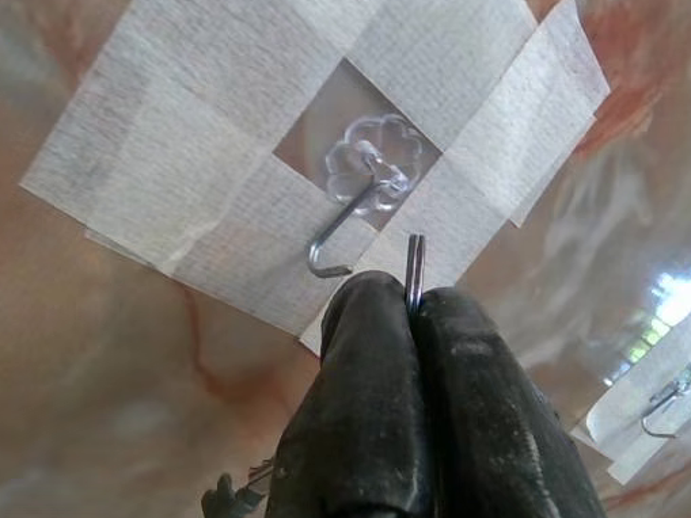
I need to know: is pixel (x=384, y=263) nearer the camera than pixel (x=114, y=22) is? (yes/no)
Answer: No
From where the camera stands, is pixel (x=189, y=384) or pixel (x=106, y=171) closer? Reply in plain English.
Answer: It's pixel (x=106, y=171).
distance pixel (x=384, y=263) and pixel (x=154, y=232)
Roughly is fine. Reply in plain English.
Answer: I'd say 5 centimeters.
Tell me the distance from the viewpoint to pixel (x=145, y=277). Roughly is fine. Reply in plain English.
Answer: That's 11 centimeters.
